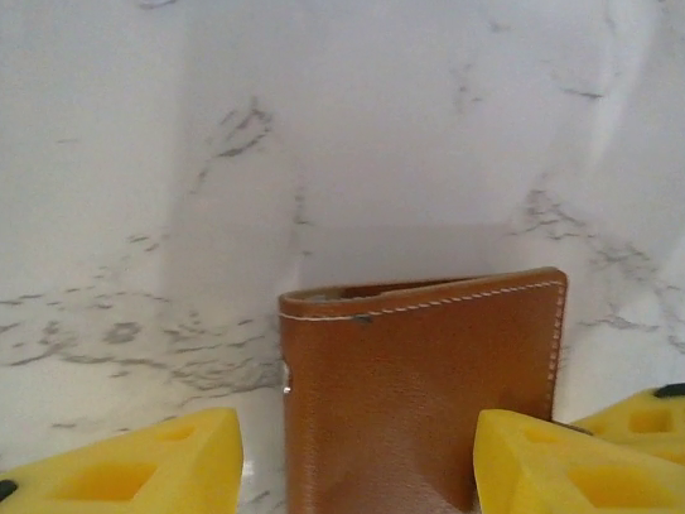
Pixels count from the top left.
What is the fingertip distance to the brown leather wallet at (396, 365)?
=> From the end effector fingertips to the brown leather wallet at (396, 365) it is 1.5 centimetres.
